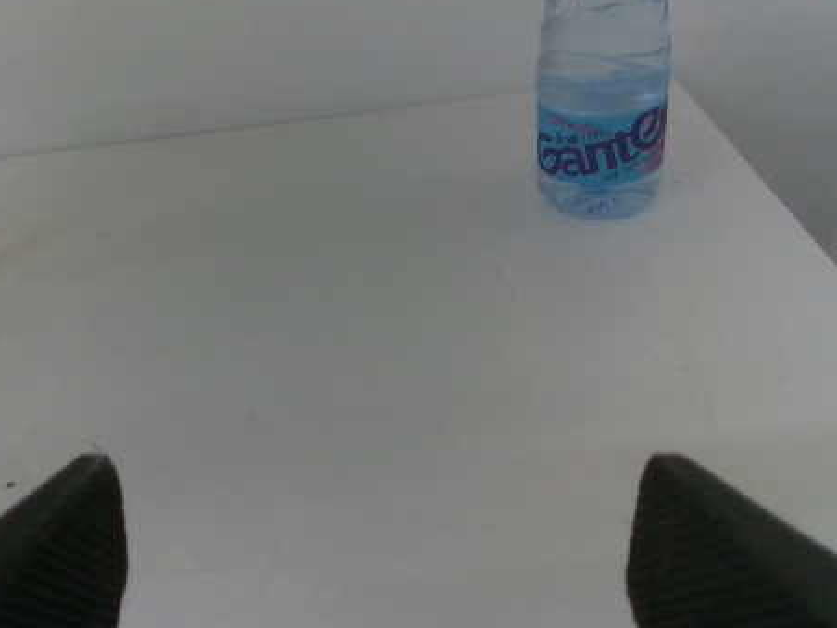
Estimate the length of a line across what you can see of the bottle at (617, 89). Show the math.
Physical size ≈ 6.3 cm
Edges: (537, 89), (667, 89)
Apparent size = 667 - 537 = 130 px
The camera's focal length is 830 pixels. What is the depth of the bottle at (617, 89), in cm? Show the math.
Distance = focal length × physical size / apparent size = 830 × 6.3 / 130 = 40.2 cm
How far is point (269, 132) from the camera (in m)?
0.61
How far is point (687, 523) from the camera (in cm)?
10.1
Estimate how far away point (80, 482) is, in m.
0.10
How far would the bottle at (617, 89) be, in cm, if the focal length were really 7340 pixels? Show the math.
Distance = focal length × physical size / apparent size = 7340 × 6.3 / 130 = 355.7 cm
